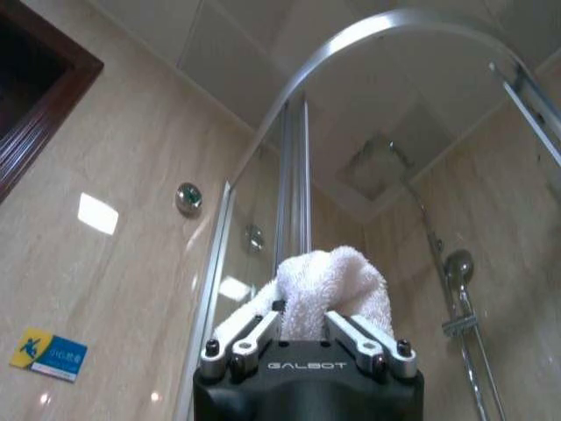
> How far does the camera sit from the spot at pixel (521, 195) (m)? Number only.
1.031
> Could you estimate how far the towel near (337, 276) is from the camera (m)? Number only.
0.191
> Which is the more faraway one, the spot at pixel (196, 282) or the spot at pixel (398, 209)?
spot at pixel (398, 209)
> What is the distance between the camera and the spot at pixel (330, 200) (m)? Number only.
1.523
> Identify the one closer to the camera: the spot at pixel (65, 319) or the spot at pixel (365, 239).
spot at pixel (65, 319)
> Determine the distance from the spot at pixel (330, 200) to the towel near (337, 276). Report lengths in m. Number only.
1.352
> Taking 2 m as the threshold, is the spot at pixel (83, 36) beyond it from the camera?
No
